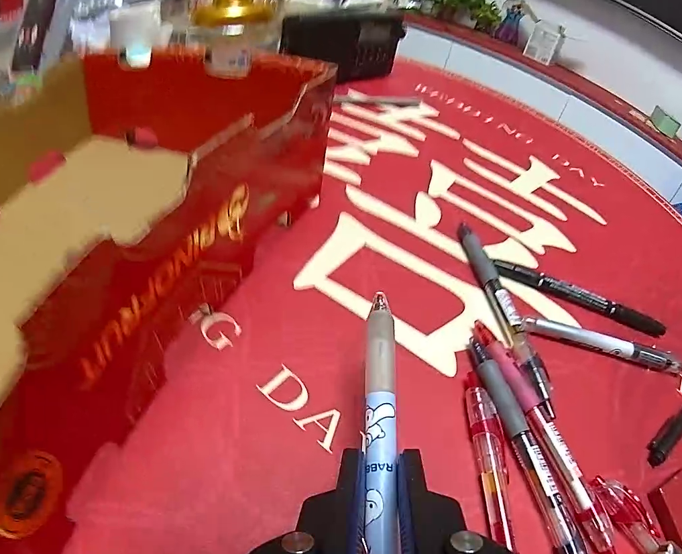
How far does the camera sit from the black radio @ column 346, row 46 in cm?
41.0 centimetres
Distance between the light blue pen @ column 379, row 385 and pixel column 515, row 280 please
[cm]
15.4 centimetres
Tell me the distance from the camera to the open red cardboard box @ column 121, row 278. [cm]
12.3 centimetres
